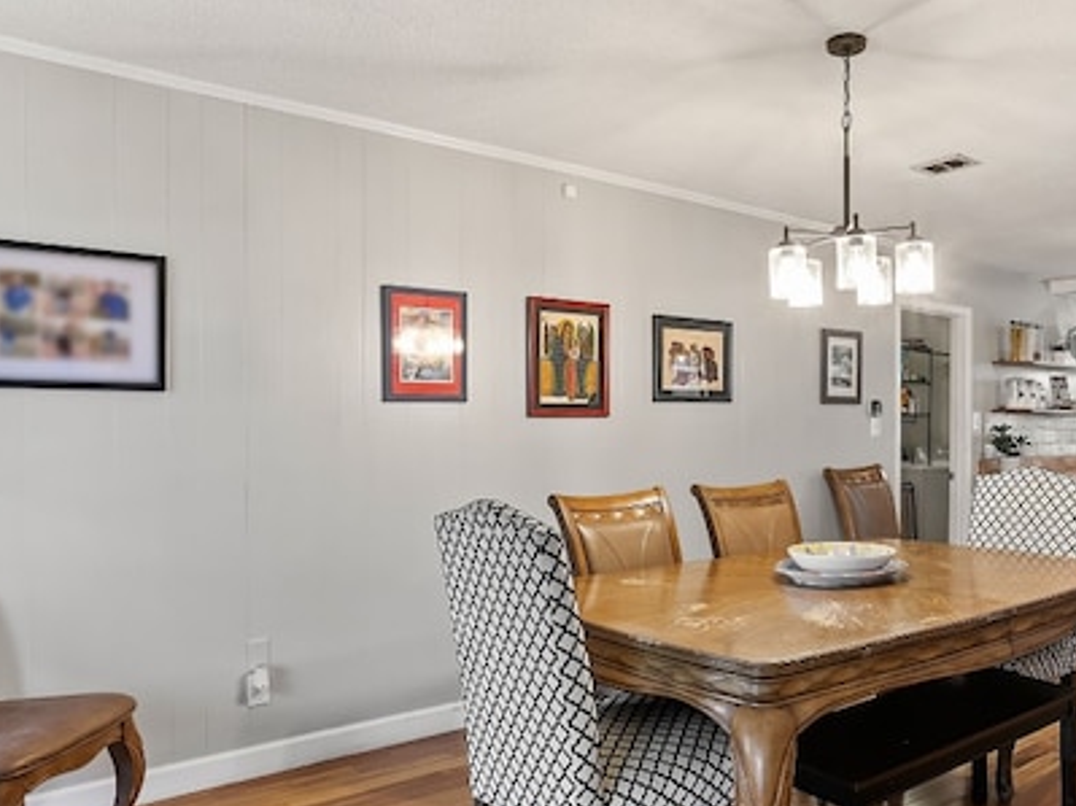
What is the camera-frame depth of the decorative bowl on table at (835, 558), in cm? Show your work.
Opposite edges: (788, 557), (897, 557)
Physical size across the line of sight ≈ 30.3 cm
Apparent size = 897 − 788 = 109 px
Focal length ≈ 920 px
Depth = focal length × physical size / apparent size = 920 × 30.3 / 109 = 255.7 cm
